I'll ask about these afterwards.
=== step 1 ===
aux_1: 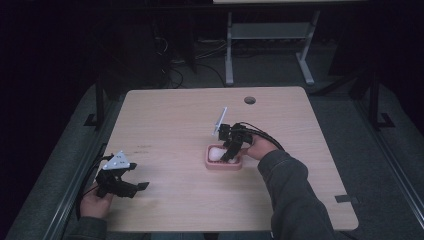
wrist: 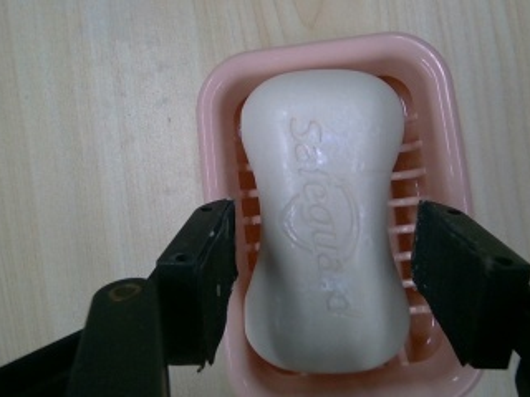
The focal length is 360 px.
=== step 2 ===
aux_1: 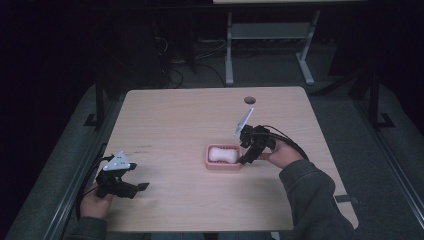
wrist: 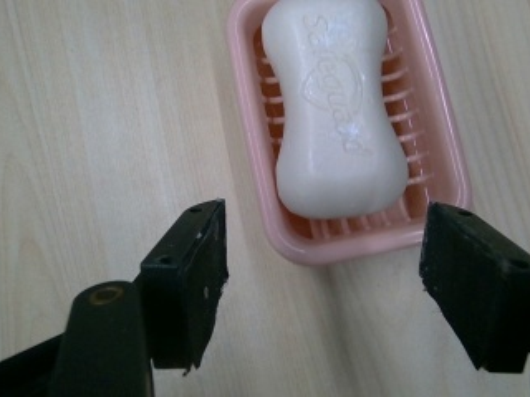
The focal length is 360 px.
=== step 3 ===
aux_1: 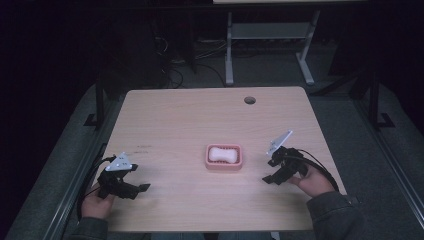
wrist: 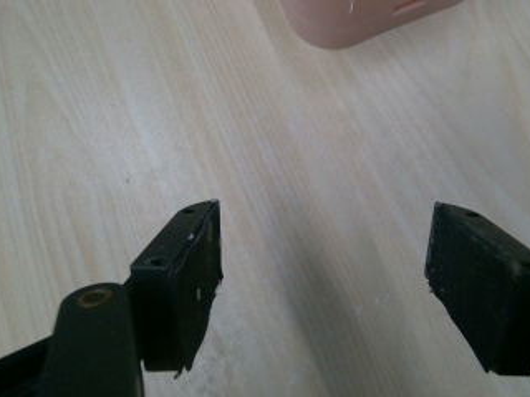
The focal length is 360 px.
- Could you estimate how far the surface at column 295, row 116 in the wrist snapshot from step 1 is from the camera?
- 10.3 cm
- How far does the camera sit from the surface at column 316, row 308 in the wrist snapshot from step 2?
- 17.2 cm
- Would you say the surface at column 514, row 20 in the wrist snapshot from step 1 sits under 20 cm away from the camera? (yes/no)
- yes
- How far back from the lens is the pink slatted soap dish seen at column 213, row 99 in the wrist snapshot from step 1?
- 12.5 cm
